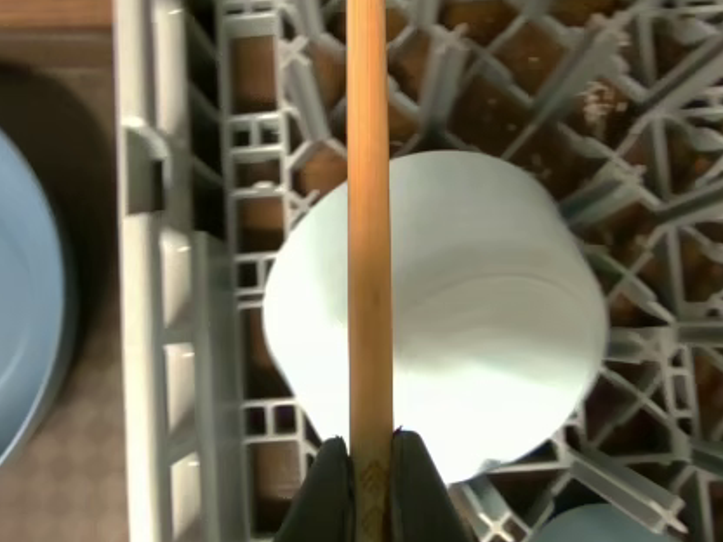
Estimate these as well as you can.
Say which is nearer to the lens: point [497, 412] or point [68, 25].
Point [497, 412].
Seen from the camera, which is farther off, point [492, 383] or point [47, 190]?
Point [47, 190].
From the viewpoint of this shot, is point [221, 350] under 100 mm away? True or false?
False.
Work out how far point [664, 129] is from the camera's viewpoint.
~262 mm.
Give me the depth of point [16, 492].
~265 mm.
how far between point [16, 492] and point [497, 412]
~235 mm.
